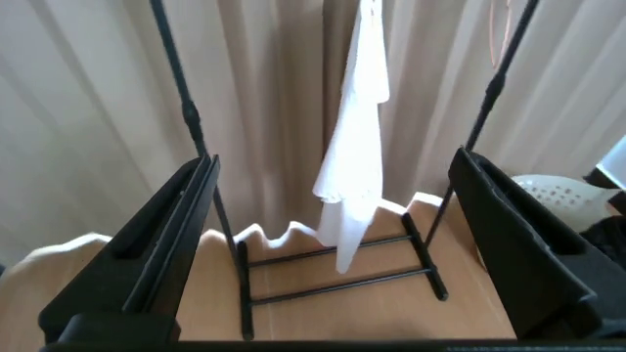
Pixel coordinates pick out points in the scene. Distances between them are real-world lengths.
- Euclidean distance the point at x=565, y=16 to the point at x=135, y=81: 46.4 in
- the point at x=359, y=311 z-depth: 46.9 in
- estimated depth of the point at x=135, y=81: 33.4 in
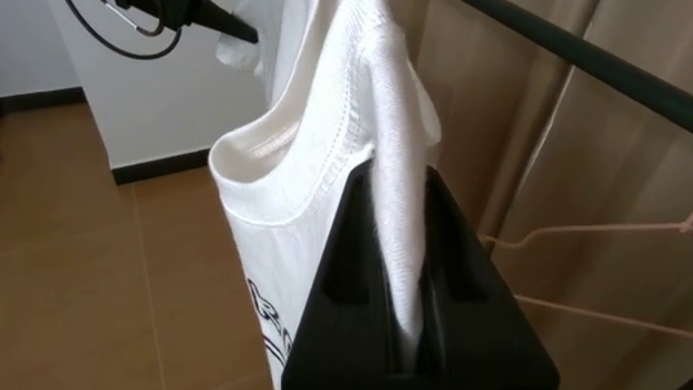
- Euclidean distance the point at x=8, y=40 to the point at x=131, y=36: 33.1 in
- the point at x=162, y=184 z-depth: 68.4 in
- estimated depth of the point at x=131, y=36: 54.6 in
